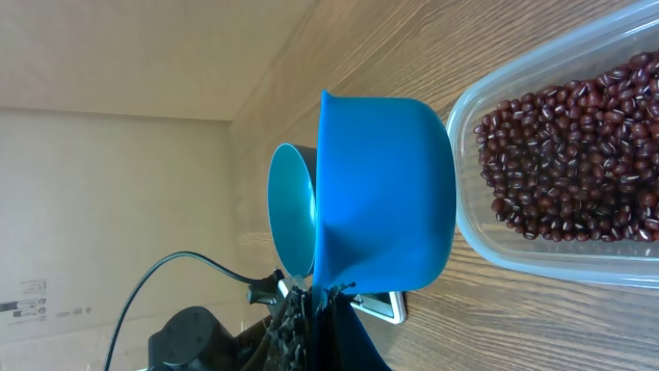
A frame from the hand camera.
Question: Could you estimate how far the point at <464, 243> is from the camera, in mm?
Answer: 310 mm

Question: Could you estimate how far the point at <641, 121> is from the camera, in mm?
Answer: 172 mm

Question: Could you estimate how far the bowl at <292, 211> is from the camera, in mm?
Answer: 492 mm

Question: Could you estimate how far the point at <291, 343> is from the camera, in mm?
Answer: 62 mm

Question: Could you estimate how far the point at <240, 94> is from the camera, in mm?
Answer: 841 mm

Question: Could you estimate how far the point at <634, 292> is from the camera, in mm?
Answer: 201 mm

